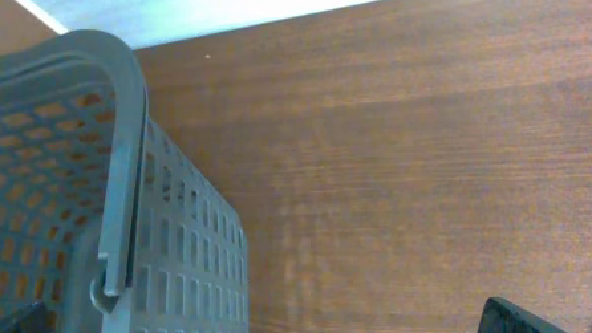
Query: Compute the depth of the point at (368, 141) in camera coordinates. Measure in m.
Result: 0.50
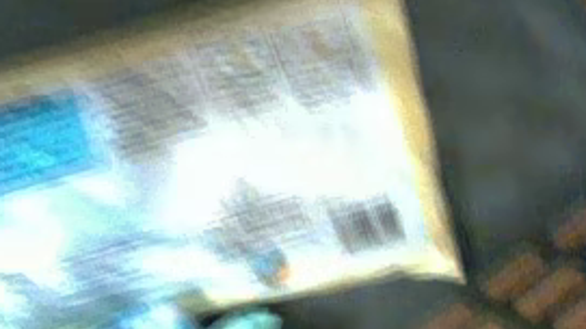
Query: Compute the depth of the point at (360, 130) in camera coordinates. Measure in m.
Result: 0.30
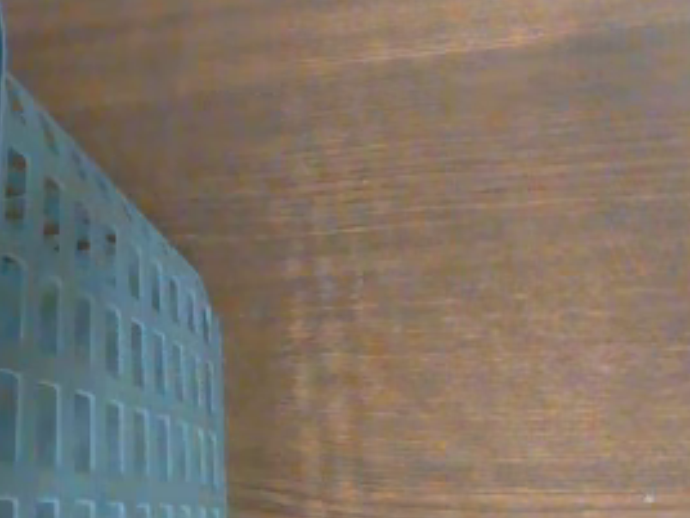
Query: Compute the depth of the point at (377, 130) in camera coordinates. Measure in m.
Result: 0.50
